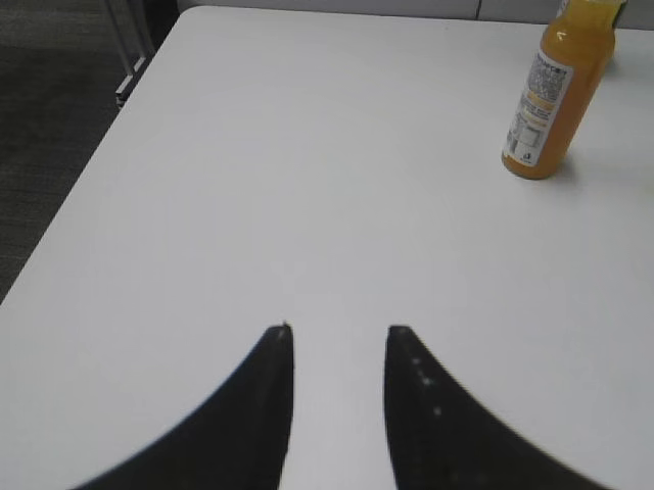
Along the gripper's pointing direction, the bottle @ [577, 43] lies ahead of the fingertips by 29.8 centimetres.
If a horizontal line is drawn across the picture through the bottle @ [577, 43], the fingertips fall below it.
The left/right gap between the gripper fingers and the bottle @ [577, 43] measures 17.9 centimetres to the right.
